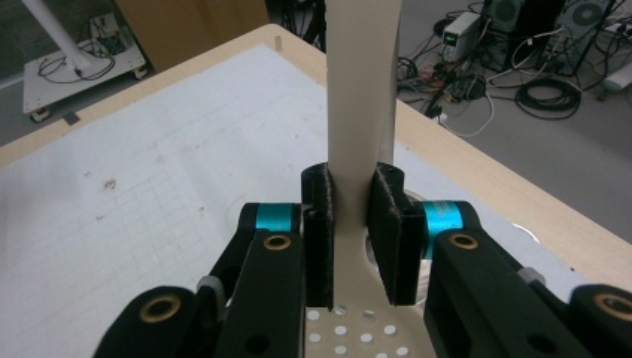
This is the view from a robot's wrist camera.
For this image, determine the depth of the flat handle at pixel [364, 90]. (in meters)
0.085 m
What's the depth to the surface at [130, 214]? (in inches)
15.8 in
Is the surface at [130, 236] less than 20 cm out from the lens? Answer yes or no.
No
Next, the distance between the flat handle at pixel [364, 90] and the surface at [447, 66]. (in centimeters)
162.1 cm
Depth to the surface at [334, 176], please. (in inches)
4.1 in
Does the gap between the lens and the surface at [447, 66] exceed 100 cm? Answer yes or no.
Yes
